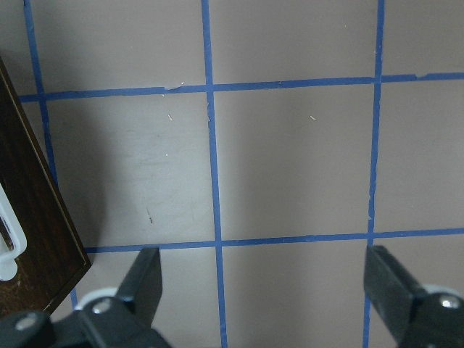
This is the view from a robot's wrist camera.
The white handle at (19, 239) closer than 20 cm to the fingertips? no
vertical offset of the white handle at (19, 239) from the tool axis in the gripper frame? down: 7.0 cm
